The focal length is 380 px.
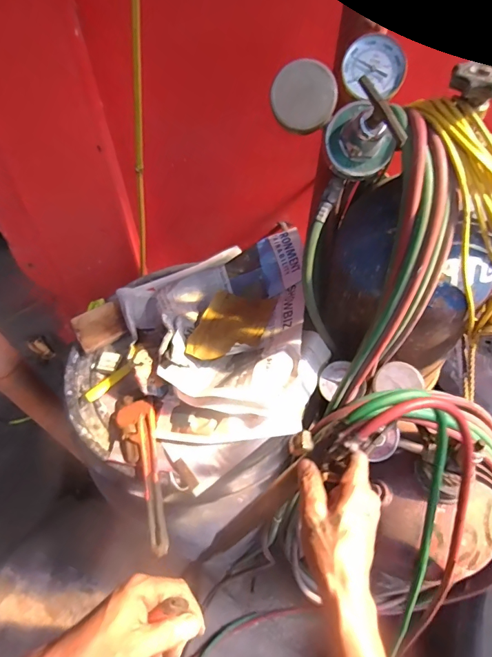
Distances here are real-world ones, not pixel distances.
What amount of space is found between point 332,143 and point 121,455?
18.90 inches

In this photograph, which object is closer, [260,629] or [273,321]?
[273,321]

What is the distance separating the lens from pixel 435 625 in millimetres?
916

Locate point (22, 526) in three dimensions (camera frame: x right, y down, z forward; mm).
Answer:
(-858, 757, 1474)

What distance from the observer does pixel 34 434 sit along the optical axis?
5.334ft

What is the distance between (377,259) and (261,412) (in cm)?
25.0

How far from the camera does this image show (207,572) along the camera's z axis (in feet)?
3.856

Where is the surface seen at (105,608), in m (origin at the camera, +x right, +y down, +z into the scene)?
(-0.128, 0.255, 0.351)

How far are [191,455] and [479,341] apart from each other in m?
0.425

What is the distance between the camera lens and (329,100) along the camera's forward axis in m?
0.406

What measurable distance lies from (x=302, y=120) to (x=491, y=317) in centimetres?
35.2

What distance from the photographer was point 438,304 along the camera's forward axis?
1.586ft

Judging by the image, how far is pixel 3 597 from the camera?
1288mm

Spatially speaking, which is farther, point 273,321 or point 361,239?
point 273,321

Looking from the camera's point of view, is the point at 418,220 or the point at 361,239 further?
the point at 361,239

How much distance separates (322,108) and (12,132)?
1.665 ft

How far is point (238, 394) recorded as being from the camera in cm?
52.3

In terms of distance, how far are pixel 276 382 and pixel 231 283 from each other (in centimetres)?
22.7

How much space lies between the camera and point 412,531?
1.787ft

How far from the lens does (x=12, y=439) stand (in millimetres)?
1626

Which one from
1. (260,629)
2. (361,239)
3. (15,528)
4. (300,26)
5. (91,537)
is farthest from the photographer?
(15,528)

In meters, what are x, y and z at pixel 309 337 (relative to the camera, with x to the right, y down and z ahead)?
(0.093, 0.014, 0.559)

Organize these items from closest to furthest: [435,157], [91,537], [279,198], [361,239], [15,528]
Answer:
[435,157]
[361,239]
[279,198]
[91,537]
[15,528]
